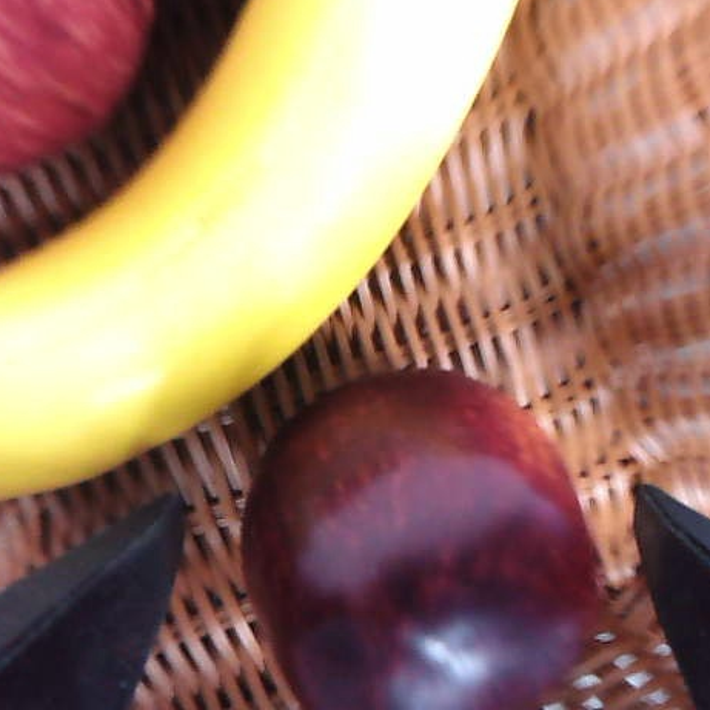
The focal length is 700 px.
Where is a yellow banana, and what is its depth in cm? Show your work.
Position in the image: (202, 264)
Edges: (151, 162), (314, 330)
Apparent span = √((314 - 151)² + (330 - 162)²) = 234 px
Actual span ≈ 4.1 cm
Depth = focal length · actual span / apparent span = 700 · 4.1 / 234 = 12.3 cm
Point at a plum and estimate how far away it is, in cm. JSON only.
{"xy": [424, 541], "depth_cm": 10.7}
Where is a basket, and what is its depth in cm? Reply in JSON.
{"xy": [676, 281], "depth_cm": 14.1}
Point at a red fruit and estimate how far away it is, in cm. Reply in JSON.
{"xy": [16, 56], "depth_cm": 10.0}
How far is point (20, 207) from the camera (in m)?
0.147
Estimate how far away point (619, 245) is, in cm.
15.1
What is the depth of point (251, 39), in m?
0.119
